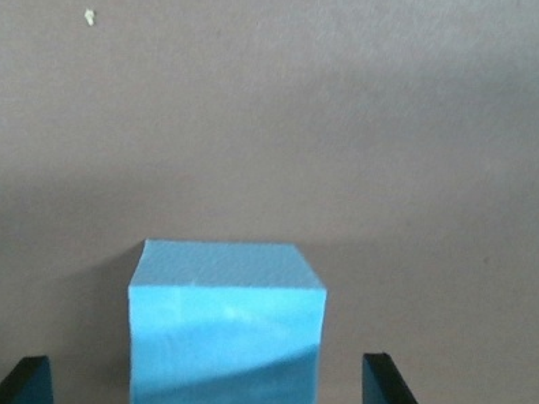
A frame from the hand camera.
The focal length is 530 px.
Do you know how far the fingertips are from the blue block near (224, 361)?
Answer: 1.6 centimeters
